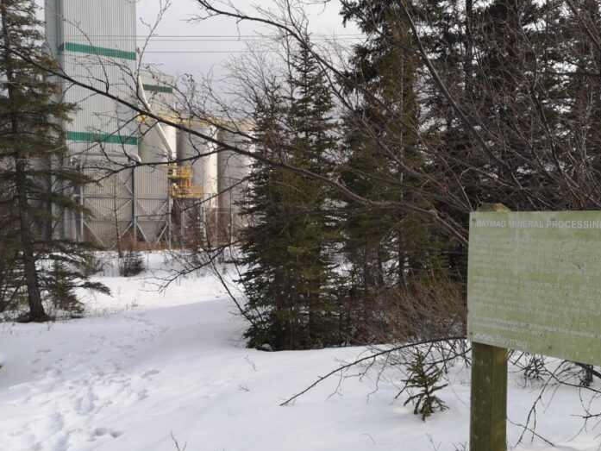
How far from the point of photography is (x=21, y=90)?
15.9 metres

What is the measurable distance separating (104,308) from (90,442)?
1382 cm

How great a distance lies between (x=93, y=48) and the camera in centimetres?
357

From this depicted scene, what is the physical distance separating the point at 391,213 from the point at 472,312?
500 centimetres

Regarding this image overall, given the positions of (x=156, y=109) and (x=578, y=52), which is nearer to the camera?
(x=578, y=52)

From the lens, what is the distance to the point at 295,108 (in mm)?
7475

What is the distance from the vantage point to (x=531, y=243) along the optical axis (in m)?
2.25

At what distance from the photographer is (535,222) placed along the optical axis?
2.23 m

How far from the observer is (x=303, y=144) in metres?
8.56

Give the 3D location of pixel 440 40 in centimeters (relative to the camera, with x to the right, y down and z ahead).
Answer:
(119, -157, 511)

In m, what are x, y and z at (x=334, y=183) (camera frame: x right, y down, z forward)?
(0.18, -0.21, 3.04)

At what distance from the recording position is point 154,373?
8.65 metres

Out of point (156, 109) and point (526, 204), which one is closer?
point (526, 204)

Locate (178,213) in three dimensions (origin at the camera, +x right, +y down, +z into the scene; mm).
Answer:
(-741, -71, 3727)

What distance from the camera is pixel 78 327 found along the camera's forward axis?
14.4 metres

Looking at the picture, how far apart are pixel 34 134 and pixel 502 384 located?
1585 centimetres

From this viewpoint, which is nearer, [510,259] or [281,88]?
[510,259]

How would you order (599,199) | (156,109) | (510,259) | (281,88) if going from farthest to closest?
(281,88)
(156,109)
(599,199)
(510,259)

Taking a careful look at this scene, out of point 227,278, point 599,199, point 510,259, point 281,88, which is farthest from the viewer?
point 227,278

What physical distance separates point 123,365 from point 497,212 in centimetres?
907

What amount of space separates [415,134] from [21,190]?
15.1 metres

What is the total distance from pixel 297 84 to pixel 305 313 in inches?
264

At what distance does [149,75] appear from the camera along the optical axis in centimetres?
483
